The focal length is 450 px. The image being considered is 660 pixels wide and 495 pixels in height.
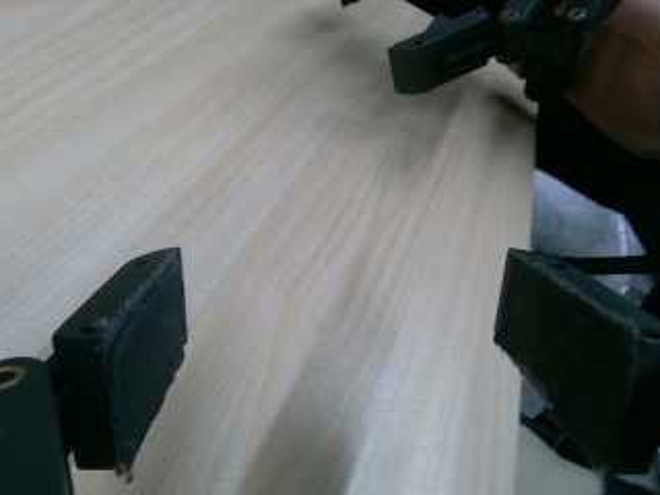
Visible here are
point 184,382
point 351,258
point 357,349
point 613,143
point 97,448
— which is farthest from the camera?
point 613,143

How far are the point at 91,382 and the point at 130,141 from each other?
0.388 feet

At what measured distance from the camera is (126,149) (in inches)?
6.06

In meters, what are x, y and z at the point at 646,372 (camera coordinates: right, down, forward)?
(0.046, 0.018, 0.068)

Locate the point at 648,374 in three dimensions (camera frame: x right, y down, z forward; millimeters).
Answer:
(47, 19, 68)

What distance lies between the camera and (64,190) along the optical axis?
135 mm

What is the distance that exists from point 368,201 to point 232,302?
3.07 inches

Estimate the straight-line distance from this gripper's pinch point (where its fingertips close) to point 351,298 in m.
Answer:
0.04

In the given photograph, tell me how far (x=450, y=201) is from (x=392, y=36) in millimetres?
148

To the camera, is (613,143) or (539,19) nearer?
(539,19)

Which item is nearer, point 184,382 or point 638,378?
point 638,378

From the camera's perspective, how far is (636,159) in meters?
0.29

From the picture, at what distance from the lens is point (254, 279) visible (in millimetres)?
142

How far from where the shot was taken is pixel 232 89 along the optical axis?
19.9 centimetres

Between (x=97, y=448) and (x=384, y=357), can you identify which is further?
(x=384, y=357)

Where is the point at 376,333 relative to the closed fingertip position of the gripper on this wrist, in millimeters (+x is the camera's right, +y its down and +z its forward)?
(12, 20, 34)

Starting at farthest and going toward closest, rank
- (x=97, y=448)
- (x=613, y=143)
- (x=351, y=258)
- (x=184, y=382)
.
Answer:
1. (x=613, y=143)
2. (x=351, y=258)
3. (x=184, y=382)
4. (x=97, y=448)

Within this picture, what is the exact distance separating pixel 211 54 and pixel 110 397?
0.19 m

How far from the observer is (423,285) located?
0.554ft

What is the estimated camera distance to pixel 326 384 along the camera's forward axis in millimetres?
129

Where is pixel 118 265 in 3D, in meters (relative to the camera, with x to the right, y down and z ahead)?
(-0.062, 0.005, 0.127)

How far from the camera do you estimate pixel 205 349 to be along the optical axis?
0.400ft

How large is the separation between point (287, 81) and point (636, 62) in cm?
16.8

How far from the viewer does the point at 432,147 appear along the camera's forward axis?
0.23 metres

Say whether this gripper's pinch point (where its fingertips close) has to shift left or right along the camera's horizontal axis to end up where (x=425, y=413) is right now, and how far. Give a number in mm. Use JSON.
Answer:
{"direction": "right", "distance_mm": 26}

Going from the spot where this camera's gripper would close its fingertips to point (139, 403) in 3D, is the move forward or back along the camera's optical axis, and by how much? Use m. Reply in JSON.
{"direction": "back", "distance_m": 0.044}

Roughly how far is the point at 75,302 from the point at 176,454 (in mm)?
48
